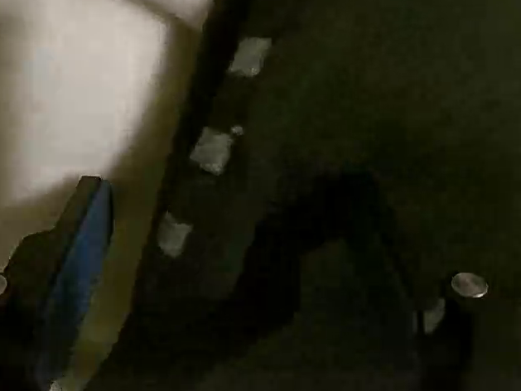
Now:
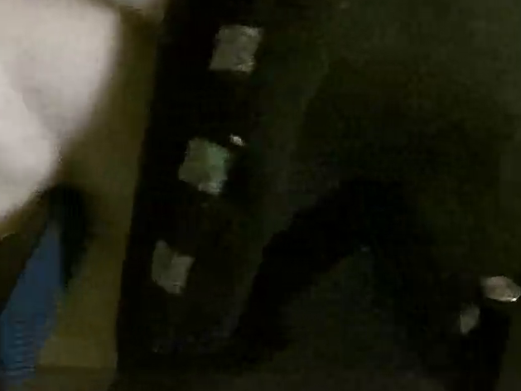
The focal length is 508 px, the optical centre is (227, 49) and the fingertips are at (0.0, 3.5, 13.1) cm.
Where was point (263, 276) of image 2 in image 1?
[253, 254]
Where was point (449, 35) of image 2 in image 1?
[462, 66]
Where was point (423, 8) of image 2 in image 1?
[436, 39]
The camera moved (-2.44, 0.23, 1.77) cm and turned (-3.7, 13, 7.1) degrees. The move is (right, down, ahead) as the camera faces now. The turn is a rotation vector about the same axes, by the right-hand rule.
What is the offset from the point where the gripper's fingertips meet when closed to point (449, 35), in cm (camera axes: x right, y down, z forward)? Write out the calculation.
In image 1: (462, 66)
Lens distortion: large, but it mostly cancels out here
With the camera's turn undone = (462, 66) rotated by (3.7, -13, -7.1) degrees = (332, 13)
Shift in x = 332 − 449 = -117 px
Pixels from centre = 332 − 227 = 105 px
Depth = (focal length × move right − pixels from centre × move ahead) ÷ shift = (508 × (-2.44) − 105 × 1.77) ÷ (-117) = (-1239.52 − 185.85) ÷ (-117) = -1425.37 ÷ (-117) = 12.2 cm
Right of the camera ≈ 5.7 cm
Down from the camera ≈ -0.4 cm
From the fingertips = (right, down, depth) − fingertips = (5.7, -0.4, 12.2) − (0.0, 3.5, 13.1) = (5.7, -3.9, -0.9) cm
If I closed now, would that point be between the fingertips? no
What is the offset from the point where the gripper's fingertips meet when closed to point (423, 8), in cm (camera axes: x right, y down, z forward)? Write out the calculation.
In image 1: (436, 39)
Lens distortion: large, but it mostly cancels out here
With the camera's turn undone = (436, 39) rotated by (3.7, -13, -7.1) degrees = (307, -10)
Shift in x = 307 − 423 = -116 px
Pixels from centre = 307 − 227 = 80 px
Depth = (focal length × move right − pixels from centre × move ahead) ÷ shift = (508 × (-2.44) − 80 × 1.77) ÷ (-116) = (-1239.52 − 141.6) ÷ (-116) = -1381.12 ÷ (-116) = 11.9 cm
Right of the camera ≈ 4.9 cm
Down from the camera ≈ -1.0 cm
From the fingertips = (right, down, depth) − fingertips = (4.9, -1.0, 11.9) − (0.0, 3.5, 13.1) = (4.9, -4.5, -1.2) cm
If I closed now, would that point be between the fingertips? no
